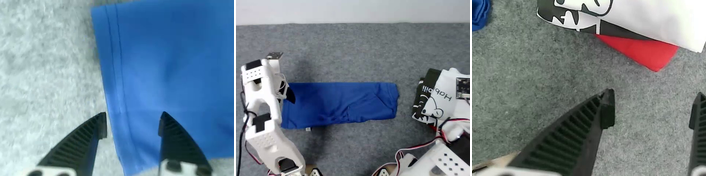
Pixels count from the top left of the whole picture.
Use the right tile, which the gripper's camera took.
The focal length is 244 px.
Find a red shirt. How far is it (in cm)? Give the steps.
Position in the image: (638, 50)
Edges: (603, 42), (670, 59)
Apparent span = √((670 − 603)² + (59 − 42)²) = 69 px
Actual span ≈ 7.3 cm
Distance = focal length × actual span / apparent span = 244 × 7.3 / 69 = 25.8 cm
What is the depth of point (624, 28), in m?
0.221
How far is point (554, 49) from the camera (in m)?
0.259
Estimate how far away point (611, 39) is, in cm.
25.1
